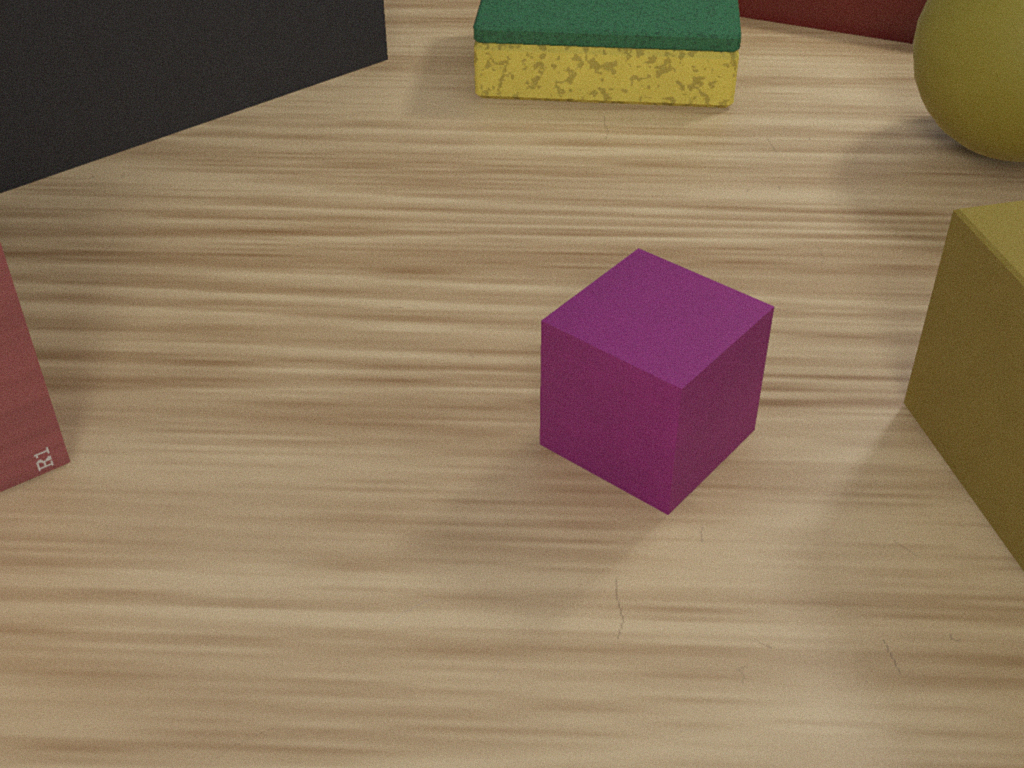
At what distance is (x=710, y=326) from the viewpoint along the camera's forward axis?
0.858ft

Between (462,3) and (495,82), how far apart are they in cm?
8.3

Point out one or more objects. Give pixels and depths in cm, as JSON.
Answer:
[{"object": "cube", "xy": [652, 377], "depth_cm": 25.0}]

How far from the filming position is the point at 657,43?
39.8 centimetres

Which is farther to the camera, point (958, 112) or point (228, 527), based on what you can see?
point (958, 112)

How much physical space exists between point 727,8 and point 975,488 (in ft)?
0.675

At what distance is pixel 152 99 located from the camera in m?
0.390

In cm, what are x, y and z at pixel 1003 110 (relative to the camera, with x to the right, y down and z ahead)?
(13.9, -7.7, 35.1)

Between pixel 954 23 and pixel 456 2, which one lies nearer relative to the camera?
pixel 954 23

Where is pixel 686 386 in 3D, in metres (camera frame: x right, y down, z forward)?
(0.035, 0.001, 0.247)

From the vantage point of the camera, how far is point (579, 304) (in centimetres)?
26.8

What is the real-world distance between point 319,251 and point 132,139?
0.291 ft

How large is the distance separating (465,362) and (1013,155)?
18.0 cm

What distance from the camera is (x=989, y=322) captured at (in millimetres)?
254

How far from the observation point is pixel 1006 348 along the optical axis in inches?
9.81

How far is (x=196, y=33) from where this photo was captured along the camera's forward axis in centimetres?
38.8

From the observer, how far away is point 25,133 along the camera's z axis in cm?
36.8

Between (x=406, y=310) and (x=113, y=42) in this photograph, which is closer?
(x=406, y=310)
